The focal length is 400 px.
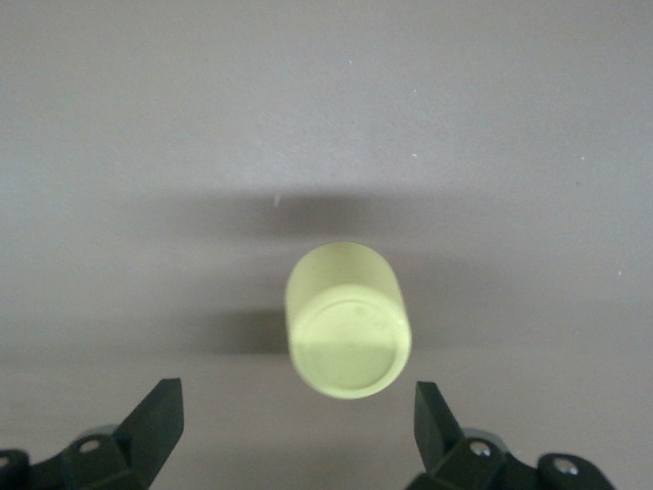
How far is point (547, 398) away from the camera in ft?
0.919

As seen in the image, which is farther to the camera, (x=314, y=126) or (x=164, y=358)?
(x=164, y=358)

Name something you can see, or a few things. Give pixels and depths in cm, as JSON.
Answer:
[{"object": "yellow cup", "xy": [347, 331], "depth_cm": 18.2}]

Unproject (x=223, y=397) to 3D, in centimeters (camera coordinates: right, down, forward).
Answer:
(-7.4, 10.6, 27.6)

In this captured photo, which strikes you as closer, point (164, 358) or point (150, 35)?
point (150, 35)

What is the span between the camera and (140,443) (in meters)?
0.116

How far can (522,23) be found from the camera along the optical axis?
0.803 feet

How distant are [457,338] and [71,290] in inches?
10.43

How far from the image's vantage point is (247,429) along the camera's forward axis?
0.280 metres

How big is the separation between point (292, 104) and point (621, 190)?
0.225 metres

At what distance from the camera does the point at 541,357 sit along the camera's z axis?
27.6 centimetres

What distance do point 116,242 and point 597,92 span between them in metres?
0.328

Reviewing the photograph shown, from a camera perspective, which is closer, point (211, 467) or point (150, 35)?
point (150, 35)

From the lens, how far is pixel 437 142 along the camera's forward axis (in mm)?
254

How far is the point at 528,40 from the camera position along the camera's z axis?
246 mm

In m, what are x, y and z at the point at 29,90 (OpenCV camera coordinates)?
(-0.188, -0.098, 0.246)

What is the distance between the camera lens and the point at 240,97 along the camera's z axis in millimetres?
248

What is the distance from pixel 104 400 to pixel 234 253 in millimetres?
142
